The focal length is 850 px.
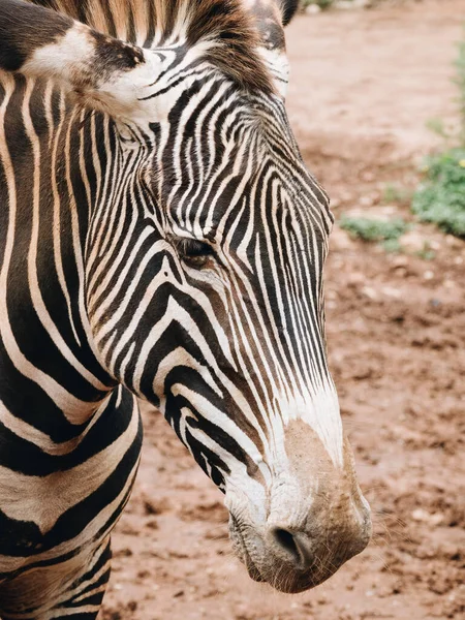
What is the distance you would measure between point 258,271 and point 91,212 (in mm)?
507

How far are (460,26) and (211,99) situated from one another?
15137 millimetres

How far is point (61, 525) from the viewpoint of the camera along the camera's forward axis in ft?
8.23

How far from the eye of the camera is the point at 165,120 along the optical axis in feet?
6.64

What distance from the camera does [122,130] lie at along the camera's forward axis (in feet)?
6.79

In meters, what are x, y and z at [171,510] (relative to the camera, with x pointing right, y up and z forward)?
(-0.33, -1.09, 4.59)

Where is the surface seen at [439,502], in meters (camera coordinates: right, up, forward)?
(1.14, -1.06, 4.66)

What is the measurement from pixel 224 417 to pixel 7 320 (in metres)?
0.70

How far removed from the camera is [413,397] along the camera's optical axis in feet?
18.5

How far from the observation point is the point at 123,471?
2.66 metres

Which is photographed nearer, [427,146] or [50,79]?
[50,79]

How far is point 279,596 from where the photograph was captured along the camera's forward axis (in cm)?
397

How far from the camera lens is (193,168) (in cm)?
198

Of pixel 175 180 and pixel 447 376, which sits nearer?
pixel 175 180

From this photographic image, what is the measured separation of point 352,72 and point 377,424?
27.8ft

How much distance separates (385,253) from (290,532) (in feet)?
18.4

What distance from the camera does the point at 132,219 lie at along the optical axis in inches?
80.4

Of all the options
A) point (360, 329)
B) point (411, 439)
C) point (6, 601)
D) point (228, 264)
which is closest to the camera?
point (228, 264)

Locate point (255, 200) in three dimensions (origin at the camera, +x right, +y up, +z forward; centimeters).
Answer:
(5, 25, 196)

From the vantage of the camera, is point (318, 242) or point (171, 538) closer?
point (318, 242)

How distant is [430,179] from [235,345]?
22.6ft

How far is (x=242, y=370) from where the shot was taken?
6.31 ft

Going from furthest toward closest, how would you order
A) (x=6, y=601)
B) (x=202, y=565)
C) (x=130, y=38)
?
1. (x=202, y=565)
2. (x=6, y=601)
3. (x=130, y=38)
